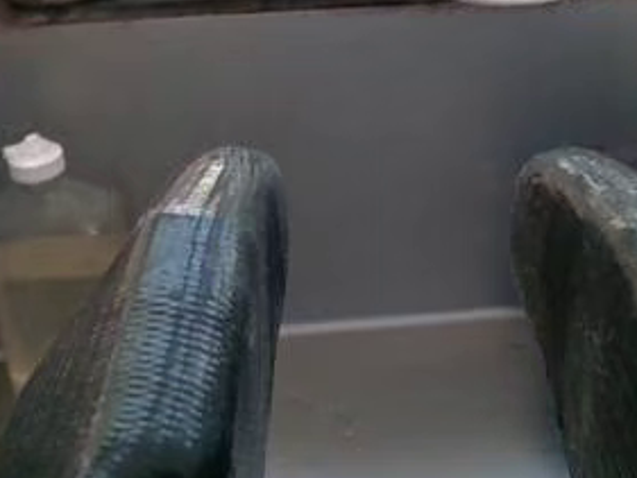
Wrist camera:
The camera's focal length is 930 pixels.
How much distance separates the camera from the point at column 150, row 356? No need to be exact.

63 millimeters

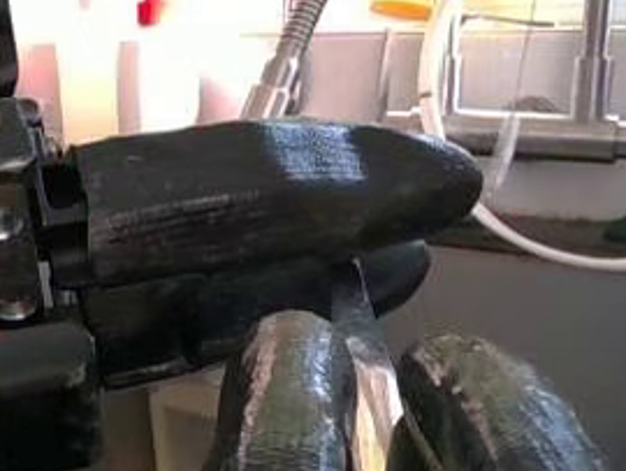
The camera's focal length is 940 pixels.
How much distance separates the camera from the point at column 402, row 214? No need to be exact.

147 millimeters

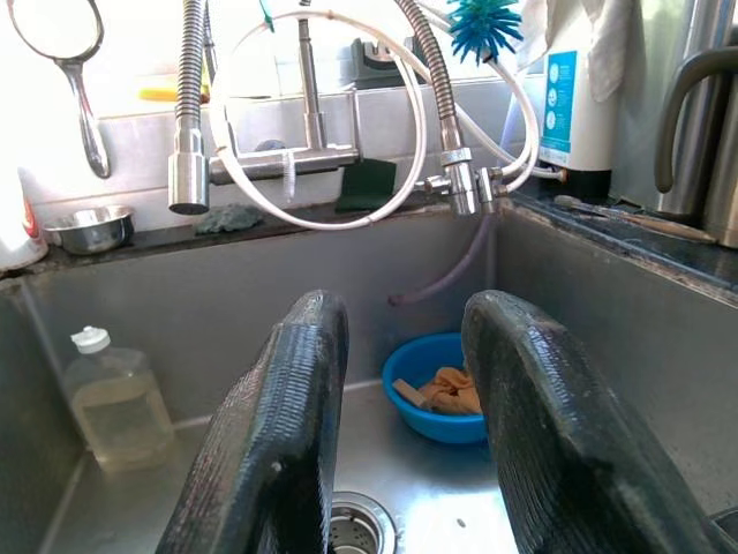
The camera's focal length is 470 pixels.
How much distance separates the camera from the point at column 291, row 45? No need to be exact.

478 millimeters

